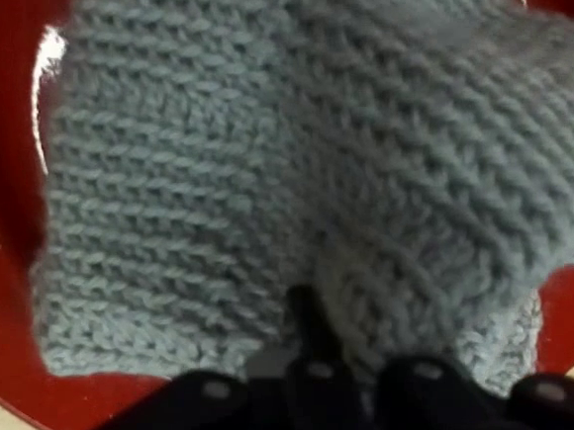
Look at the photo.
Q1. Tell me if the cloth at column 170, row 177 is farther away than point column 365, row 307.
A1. yes

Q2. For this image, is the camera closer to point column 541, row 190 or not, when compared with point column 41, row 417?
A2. yes

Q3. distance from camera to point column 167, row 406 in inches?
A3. 4.4 in

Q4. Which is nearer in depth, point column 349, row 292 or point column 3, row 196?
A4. point column 349, row 292

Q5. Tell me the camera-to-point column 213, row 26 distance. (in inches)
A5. 6.5 in

